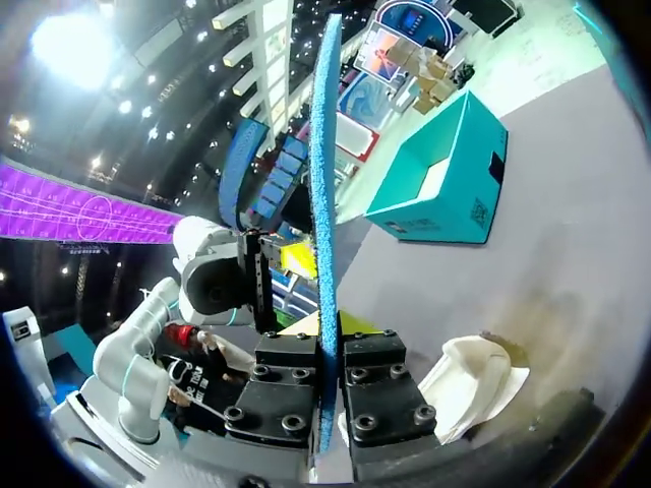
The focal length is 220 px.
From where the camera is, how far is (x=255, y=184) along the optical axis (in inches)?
287.73

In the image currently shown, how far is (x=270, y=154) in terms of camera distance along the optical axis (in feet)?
23.99

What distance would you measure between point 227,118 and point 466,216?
7813 mm

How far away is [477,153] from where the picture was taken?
0.31 meters

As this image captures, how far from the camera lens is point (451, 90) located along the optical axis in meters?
2.78

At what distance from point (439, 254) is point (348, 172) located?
7.42m

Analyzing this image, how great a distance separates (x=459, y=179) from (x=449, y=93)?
4.04 m

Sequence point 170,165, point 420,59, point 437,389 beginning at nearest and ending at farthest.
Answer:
1. point 437,389
2. point 420,59
3. point 170,165

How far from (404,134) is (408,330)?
5.29m

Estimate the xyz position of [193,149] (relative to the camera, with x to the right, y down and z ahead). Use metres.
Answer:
(-4.402, -2.716, 5.584)

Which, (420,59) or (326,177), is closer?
(326,177)

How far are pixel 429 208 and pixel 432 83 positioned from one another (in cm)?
410.3

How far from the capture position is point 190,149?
17.910ft

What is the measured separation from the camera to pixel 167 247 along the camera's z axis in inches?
243.92

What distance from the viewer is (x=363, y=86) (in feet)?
20.64

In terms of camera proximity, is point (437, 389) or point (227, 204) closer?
point (437, 389)

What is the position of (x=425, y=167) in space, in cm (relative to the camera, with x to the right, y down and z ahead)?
(33.9, -23.7, 68.9)

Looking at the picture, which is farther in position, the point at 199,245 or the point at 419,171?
the point at 419,171

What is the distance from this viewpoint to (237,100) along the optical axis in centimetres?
576.9

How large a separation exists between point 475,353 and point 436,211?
24.1cm

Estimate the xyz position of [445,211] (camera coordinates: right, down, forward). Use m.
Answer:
(0.185, -0.036, 0.312)

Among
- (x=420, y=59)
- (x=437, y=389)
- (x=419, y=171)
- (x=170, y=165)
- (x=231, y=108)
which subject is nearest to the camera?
(x=437, y=389)

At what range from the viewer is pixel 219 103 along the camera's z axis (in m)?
5.22
